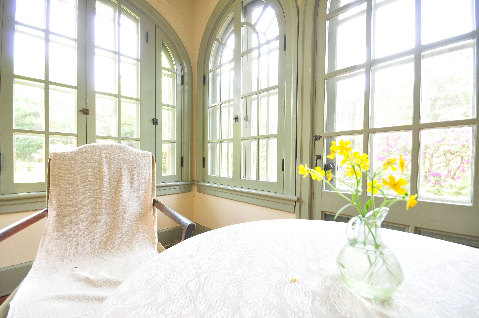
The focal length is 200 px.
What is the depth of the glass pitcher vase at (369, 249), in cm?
42.3
